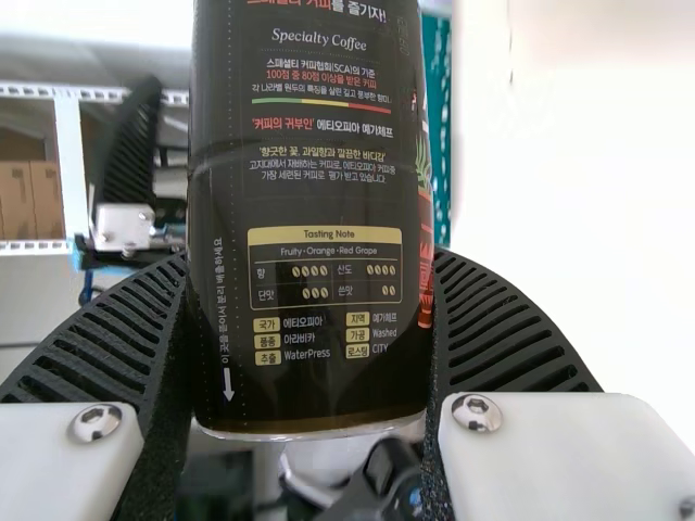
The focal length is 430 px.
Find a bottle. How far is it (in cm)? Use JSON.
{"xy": [310, 250], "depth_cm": 8.6}
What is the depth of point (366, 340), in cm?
8.8
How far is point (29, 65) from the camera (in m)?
1.145
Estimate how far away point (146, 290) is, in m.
0.098
